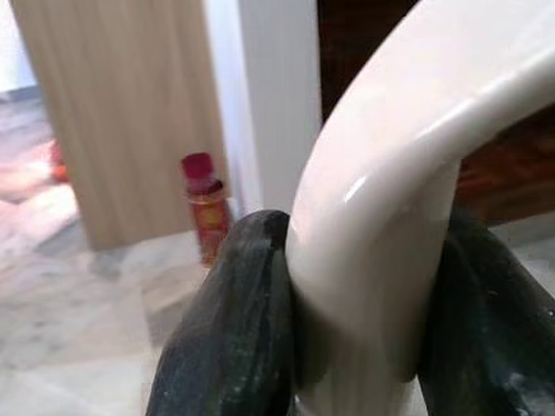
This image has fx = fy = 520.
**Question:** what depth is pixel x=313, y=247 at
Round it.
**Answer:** 0.07 m

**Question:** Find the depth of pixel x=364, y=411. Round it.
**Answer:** 0.09 m

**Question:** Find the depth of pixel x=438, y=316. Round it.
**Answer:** 0.07 m

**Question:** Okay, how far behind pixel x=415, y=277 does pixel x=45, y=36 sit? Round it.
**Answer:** 1.11 m

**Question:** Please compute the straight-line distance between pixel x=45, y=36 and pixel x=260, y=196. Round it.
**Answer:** 0.63 m

